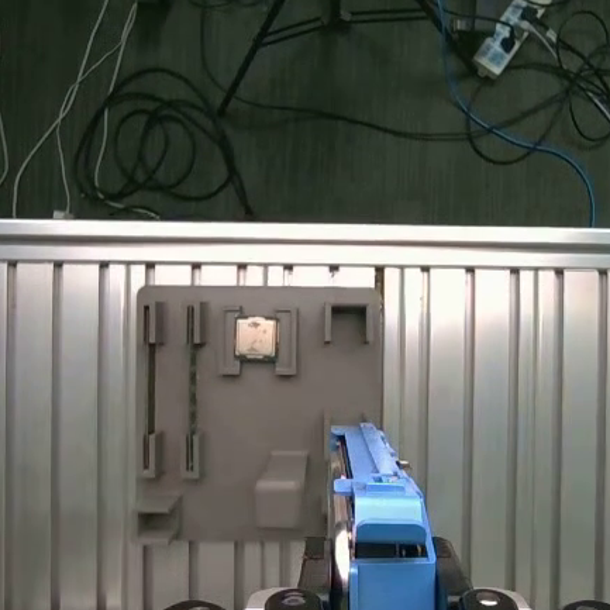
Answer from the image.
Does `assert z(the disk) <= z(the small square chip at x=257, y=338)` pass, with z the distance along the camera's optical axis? yes
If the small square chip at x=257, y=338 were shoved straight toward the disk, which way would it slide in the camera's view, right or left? right
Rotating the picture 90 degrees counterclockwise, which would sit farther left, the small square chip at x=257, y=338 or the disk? the small square chip
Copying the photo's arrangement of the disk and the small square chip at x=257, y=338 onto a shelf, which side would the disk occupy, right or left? right
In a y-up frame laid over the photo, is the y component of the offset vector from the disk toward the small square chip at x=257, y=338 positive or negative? positive
